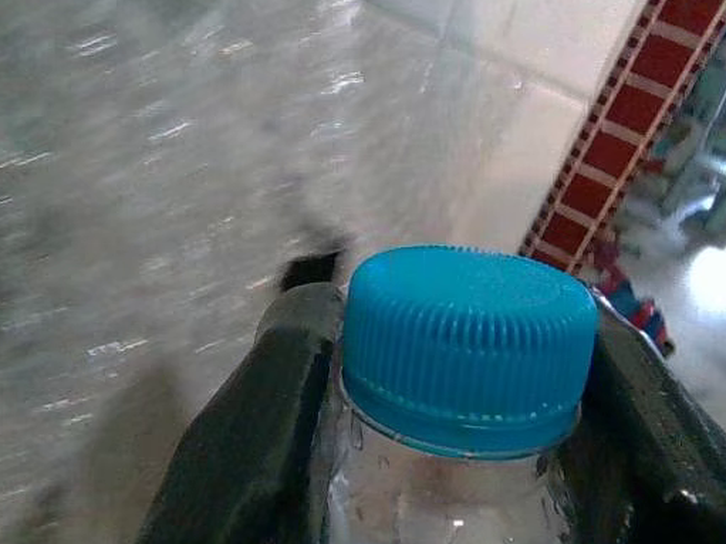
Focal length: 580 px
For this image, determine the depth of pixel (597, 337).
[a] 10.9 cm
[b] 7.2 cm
[b] 7.2 cm

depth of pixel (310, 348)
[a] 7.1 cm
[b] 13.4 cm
[a] 7.1 cm

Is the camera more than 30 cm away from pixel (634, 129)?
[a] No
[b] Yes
[b] Yes

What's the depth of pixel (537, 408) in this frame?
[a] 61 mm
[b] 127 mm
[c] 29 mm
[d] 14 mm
[a] 61 mm

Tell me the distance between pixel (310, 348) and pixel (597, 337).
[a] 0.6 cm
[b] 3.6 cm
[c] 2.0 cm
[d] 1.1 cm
[b] 3.6 cm

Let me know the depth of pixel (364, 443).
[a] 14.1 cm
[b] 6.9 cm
[b] 6.9 cm

